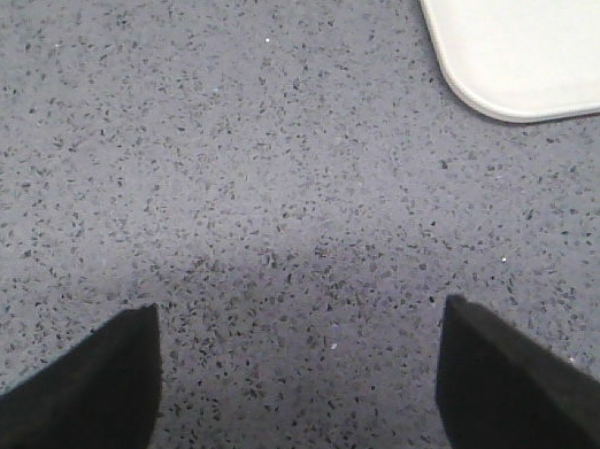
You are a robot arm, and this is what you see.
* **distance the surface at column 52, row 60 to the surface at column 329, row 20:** 128 millimeters
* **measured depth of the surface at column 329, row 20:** 268 millimeters
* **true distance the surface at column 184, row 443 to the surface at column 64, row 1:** 205 millimeters
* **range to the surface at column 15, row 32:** 257 millimeters
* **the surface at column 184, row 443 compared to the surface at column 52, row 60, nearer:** the surface at column 184, row 443
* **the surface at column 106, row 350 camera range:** 93 millimeters
